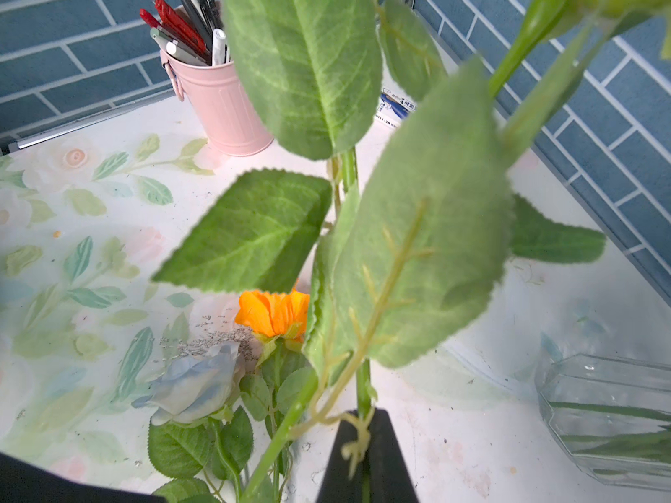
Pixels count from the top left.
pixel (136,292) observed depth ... 32.4 centimeters
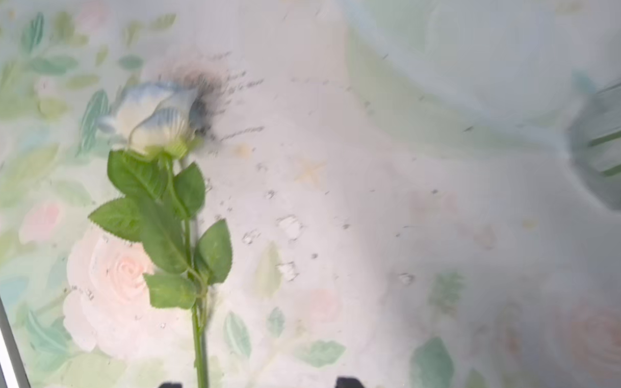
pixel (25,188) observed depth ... 28.3 centimeters
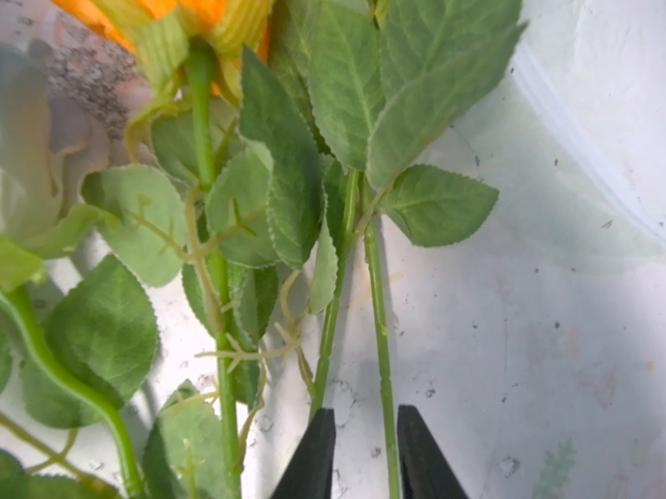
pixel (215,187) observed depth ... 7.9 centimeters
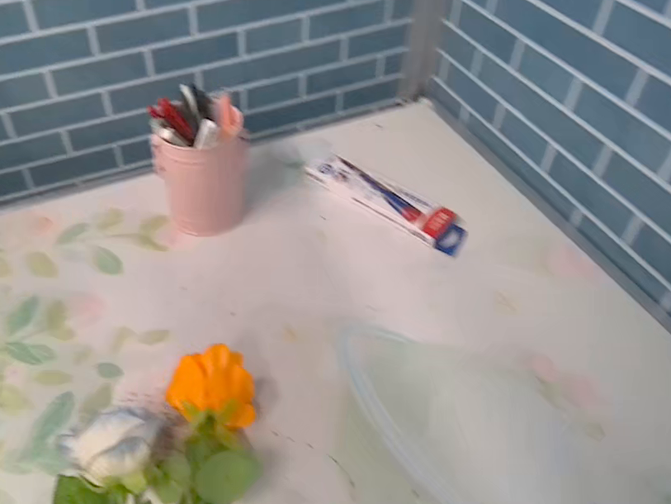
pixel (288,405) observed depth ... 50.7 centimeters
